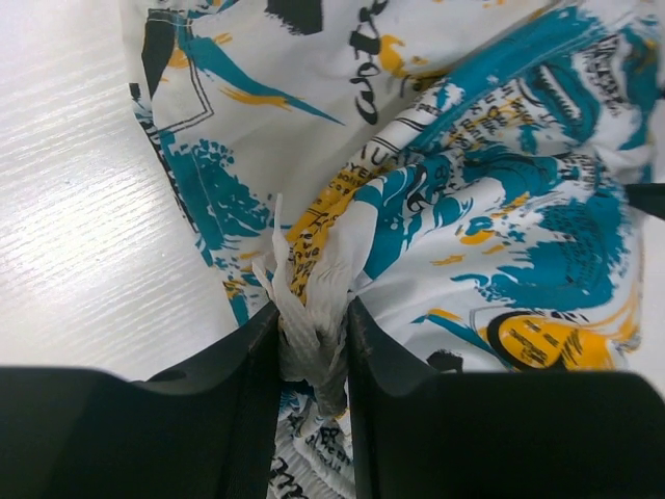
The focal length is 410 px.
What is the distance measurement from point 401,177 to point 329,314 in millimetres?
64

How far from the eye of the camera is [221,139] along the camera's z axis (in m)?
0.155

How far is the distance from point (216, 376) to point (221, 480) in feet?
0.057

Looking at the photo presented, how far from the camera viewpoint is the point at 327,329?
0.128 m

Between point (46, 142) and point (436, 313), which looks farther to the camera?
point (436, 313)

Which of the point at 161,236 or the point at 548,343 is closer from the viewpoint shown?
the point at 161,236

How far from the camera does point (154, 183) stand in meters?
0.180

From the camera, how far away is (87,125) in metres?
0.167

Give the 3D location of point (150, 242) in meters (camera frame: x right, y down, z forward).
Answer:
(-0.084, -0.005, 0.187)

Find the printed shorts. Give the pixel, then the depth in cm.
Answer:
(499, 198), 17.1 cm

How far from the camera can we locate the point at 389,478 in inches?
2.35

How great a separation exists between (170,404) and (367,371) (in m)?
0.043

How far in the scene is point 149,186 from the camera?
0.180 metres

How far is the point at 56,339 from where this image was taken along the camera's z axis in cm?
18.8

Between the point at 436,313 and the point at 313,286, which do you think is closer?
the point at 313,286

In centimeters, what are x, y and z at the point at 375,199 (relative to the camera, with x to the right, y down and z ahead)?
(1.6, -2.0, 14.8)

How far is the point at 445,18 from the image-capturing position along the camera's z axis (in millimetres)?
159

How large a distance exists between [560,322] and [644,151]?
0.094m
